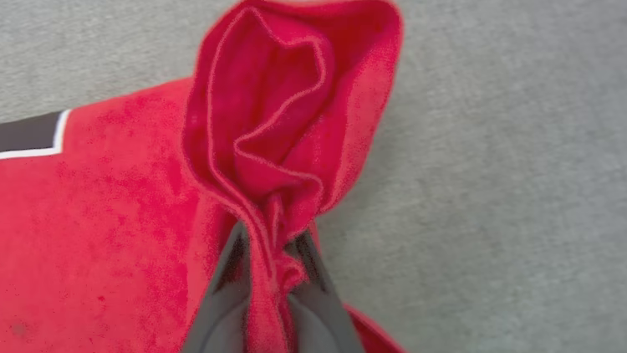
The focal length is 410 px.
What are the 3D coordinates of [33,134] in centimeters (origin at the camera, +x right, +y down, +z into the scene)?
(-11.0, -1.7, 14.9)

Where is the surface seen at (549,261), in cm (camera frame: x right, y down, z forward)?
(7.8, 2.8, 14.2)

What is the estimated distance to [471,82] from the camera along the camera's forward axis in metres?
0.157

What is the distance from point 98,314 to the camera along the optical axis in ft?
0.443

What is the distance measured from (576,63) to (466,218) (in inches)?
2.75

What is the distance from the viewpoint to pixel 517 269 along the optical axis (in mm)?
142

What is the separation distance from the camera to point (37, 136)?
0.149m

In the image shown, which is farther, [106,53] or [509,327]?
[106,53]

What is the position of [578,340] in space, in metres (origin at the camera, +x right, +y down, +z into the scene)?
(0.086, 0.053, 0.137)

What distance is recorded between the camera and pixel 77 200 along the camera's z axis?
0.143 meters

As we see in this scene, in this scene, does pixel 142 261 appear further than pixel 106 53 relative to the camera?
No

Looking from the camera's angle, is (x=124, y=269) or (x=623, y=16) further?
(x=623, y=16)

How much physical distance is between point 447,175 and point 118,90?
130mm

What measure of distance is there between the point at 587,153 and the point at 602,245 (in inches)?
1.23

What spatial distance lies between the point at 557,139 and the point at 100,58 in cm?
17.7

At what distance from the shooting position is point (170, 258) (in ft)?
0.452

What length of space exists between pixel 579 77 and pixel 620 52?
0.060 feet

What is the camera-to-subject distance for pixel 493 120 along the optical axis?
15.3 centimetres

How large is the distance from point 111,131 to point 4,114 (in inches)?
2.25

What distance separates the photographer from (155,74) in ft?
0.531

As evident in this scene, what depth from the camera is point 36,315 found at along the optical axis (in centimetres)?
13.5
